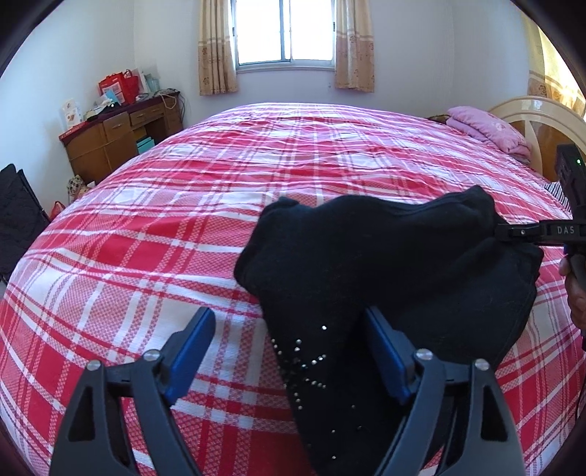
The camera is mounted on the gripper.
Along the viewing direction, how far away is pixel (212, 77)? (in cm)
Maybe 155 centimeters.

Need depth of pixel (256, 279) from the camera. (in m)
Estimated at 0.10 meters.

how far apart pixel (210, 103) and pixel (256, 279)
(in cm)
Looks like 241 centimeters.

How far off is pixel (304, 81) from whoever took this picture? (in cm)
It's 166 centimeters away.

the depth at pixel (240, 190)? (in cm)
It's about 24 centimeters away.

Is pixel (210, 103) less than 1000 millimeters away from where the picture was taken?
No.

